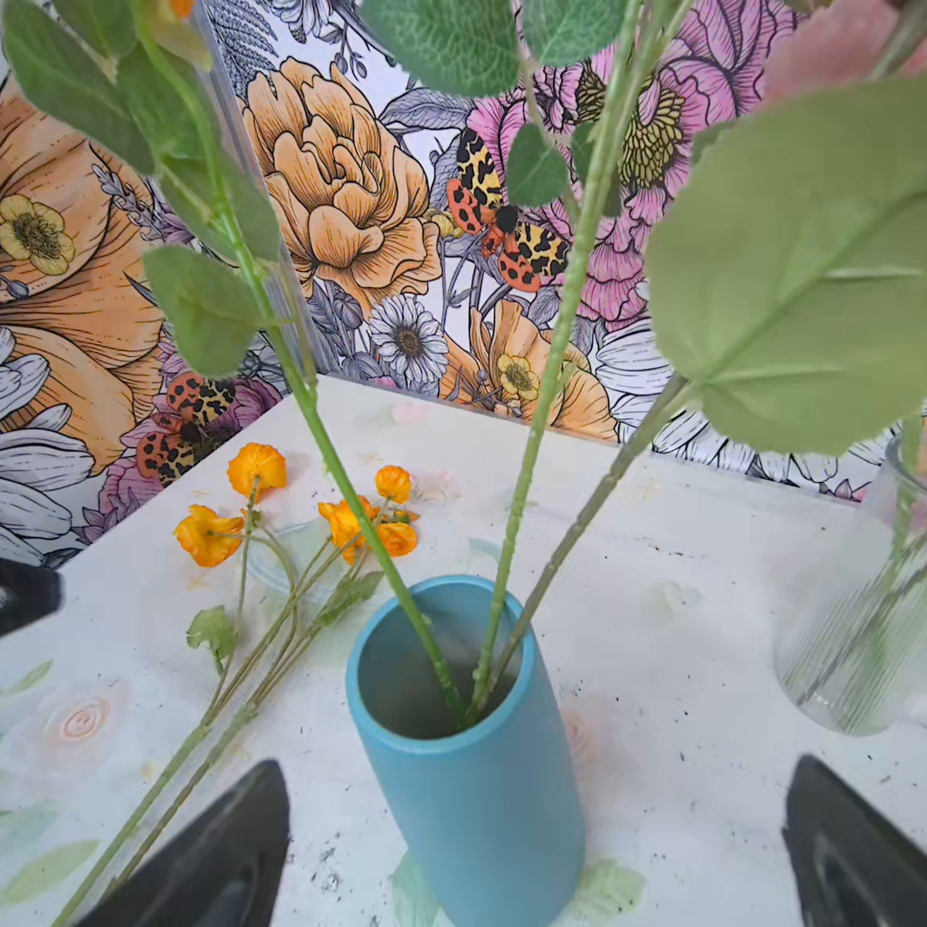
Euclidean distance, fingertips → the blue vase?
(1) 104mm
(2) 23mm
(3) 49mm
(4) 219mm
(1) 104mm
